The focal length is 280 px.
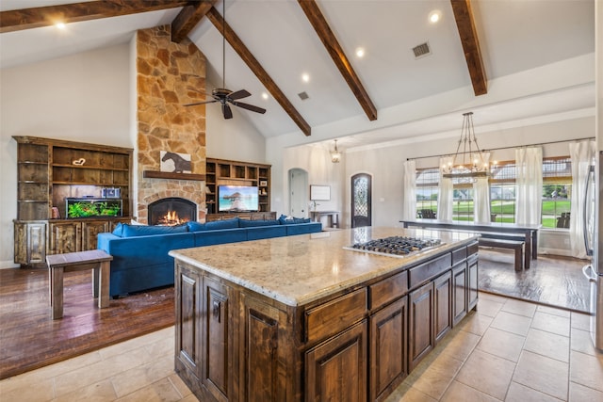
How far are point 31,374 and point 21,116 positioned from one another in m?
5.26

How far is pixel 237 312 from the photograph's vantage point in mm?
1451

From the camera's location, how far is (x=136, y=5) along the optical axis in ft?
15.8

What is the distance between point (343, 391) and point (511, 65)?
5.35m

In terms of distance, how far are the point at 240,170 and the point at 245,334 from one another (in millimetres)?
7498

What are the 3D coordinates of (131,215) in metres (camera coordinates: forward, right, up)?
(6.33, -3.83, -0.32)

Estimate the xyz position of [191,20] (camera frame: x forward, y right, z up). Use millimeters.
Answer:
(5832, -2276, 3751)

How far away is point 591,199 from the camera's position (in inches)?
227

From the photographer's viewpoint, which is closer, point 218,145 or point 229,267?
point 229,267

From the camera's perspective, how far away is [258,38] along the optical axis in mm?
6004

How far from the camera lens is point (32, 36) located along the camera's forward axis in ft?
14.8

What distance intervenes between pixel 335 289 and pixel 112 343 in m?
2.37

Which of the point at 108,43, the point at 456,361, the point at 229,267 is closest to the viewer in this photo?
the point at 229,267

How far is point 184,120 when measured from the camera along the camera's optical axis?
22.8 feet

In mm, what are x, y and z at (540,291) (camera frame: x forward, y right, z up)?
(3861, 3279, -1242)

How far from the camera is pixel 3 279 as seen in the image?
4336 millimetres

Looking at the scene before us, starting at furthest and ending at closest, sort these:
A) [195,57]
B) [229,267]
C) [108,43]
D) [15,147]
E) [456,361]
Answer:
[195,57]
[108,43]
[15,147]
[456,361]
[229,267]

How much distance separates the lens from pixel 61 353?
91.9 inches

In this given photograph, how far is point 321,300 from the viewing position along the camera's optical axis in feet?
4.18

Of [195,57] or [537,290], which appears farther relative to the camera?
[195,57]

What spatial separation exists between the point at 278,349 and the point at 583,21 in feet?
17.7

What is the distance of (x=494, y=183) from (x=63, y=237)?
9.64 m

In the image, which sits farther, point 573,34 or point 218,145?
point 218,145
